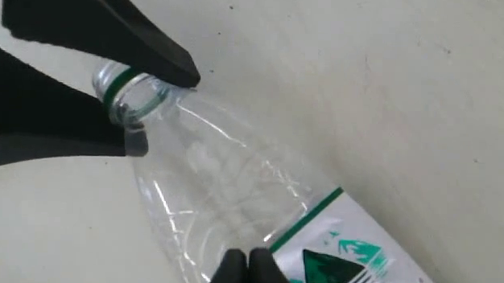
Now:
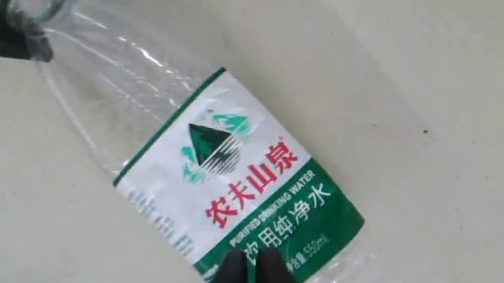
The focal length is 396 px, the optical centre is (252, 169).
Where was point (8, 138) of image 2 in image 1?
[91, 236]
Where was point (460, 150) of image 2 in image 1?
out of view
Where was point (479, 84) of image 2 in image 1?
out of view
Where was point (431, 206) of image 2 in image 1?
out of view
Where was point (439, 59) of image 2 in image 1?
out of view
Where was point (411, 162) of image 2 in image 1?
out of view
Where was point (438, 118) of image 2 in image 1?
out of view
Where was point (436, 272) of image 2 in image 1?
out of view
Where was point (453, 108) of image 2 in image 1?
out of view
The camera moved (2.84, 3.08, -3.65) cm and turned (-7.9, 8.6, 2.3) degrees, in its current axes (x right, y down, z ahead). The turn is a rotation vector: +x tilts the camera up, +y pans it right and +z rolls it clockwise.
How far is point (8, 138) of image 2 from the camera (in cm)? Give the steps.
Same point in image 1: (91, 236)
Lens distortion: small
Corrected for the turn = (91, 236) rotated by (7.9, -8.6, -2.3) degrees = (22, 192)
Shift in y = 192 - 138 = 54 px
Pixels from centre = 192 - 169 = 23 px
Depth = (focal length × move down - pixels from centre × move ahead) / shift = (396 × 3.08 - 23 × (-3.65)) / 54 = (1219.68 - (-83.95)) / 54 = 1303.63 / 54 = 24.1 cm
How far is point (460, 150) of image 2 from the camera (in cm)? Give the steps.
Same point in image 1: out of view, so can't triangulate
Depth ≈ 18.2 cm
